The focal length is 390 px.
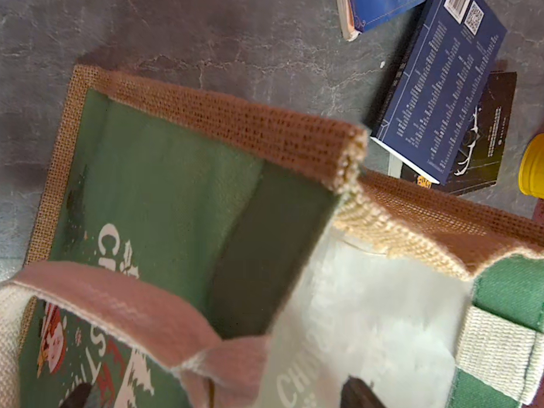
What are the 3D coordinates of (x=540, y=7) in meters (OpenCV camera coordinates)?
(0.353, -0.249, 0.566)

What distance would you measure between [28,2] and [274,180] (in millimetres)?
227

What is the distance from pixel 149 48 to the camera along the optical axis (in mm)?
276

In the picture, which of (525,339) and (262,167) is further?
(525,339)

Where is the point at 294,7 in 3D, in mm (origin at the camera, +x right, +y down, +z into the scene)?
(17, -162, 342)

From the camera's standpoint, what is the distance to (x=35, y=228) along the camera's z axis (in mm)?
261

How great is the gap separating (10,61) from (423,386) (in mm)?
316

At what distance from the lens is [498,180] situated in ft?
2.066

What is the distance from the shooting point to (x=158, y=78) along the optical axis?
0.943 ft

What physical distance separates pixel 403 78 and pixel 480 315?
0.830 feet

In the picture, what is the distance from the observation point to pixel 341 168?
0.293 feet

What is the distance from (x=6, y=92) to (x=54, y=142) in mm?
42

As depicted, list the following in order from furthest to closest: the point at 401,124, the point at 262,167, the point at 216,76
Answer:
the point at 401,124, the point at 216,76, the point at 262,167

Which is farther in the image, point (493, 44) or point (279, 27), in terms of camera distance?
point (493, 44)

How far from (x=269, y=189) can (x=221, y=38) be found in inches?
9.51

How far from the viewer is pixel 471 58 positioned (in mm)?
475

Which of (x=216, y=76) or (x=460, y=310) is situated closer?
(x=460, y=310)

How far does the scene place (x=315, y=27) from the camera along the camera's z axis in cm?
36.1

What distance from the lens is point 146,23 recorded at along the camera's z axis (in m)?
0.270

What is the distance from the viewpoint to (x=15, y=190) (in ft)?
0.821

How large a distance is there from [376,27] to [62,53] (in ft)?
0.997

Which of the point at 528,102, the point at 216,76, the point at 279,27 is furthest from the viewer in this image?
the point at 528,102

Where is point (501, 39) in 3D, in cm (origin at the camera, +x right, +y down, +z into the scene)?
(26.7, -18.5, 49.7)
